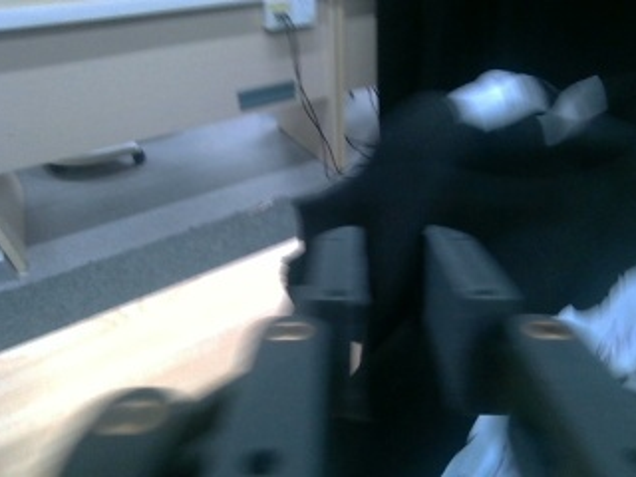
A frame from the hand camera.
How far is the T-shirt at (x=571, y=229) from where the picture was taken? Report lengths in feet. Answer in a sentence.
Its depth is about 0.4 ft.

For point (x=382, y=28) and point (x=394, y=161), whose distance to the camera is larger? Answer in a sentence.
The farther one is point (x=382, y=28).

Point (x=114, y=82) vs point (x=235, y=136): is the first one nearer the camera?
yes

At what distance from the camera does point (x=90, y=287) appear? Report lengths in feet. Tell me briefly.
Roughly 4.3 ft from the viewpoint.

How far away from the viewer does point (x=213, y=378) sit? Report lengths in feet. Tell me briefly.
Looks like 1.2 ft.

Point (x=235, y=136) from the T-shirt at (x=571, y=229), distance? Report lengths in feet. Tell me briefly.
Somewhere around 6.8 ft.

